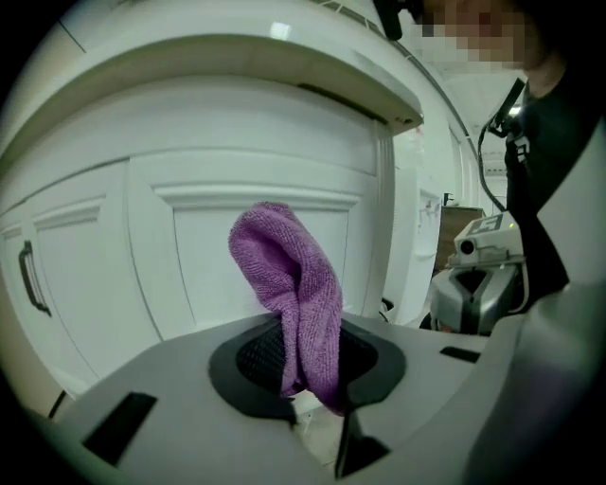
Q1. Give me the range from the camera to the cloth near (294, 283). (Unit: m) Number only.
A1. 0.087

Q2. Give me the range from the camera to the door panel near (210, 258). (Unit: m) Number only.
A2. 0.125

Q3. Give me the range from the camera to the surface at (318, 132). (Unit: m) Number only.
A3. 0.142

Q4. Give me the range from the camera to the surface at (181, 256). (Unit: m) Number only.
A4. 0.113

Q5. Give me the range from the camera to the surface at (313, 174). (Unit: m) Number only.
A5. 0.147

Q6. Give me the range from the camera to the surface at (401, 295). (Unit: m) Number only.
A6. 0.592

